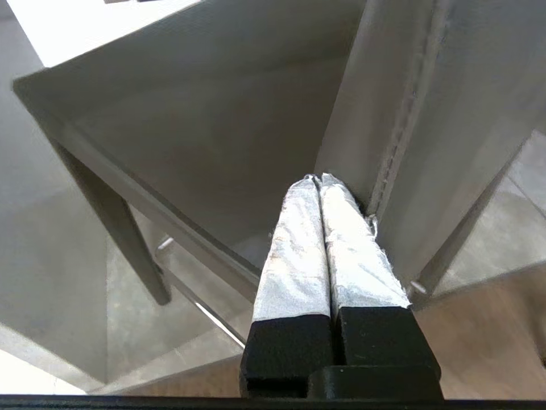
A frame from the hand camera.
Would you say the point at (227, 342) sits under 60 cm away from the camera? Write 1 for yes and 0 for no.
0
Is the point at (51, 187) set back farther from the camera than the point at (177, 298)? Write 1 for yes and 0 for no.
0
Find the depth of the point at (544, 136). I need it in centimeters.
112.7
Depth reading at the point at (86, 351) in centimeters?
70.5
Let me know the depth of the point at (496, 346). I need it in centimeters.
78.5
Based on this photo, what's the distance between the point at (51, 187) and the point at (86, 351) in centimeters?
31.8
